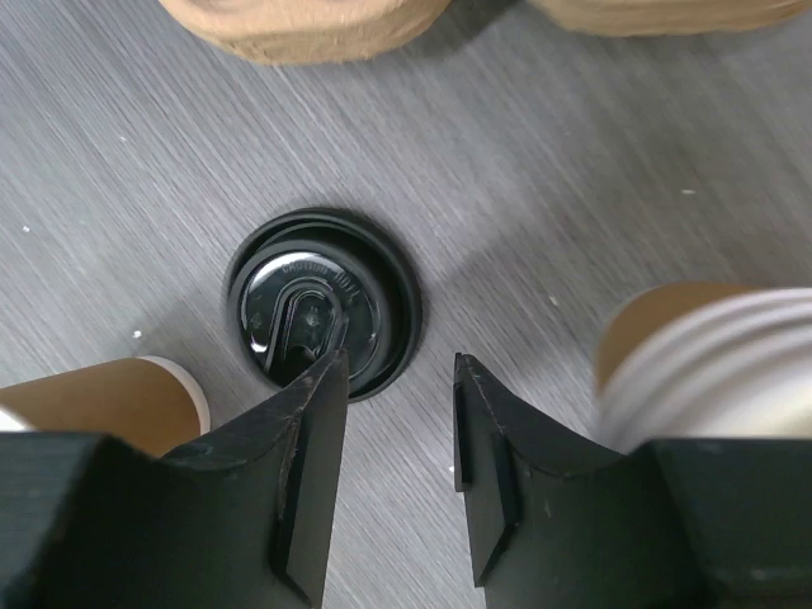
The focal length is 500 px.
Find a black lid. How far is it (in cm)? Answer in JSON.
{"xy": [320, 282], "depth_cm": 20.8}
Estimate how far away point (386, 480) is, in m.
0.241
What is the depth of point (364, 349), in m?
0.210
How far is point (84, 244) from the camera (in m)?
0.250
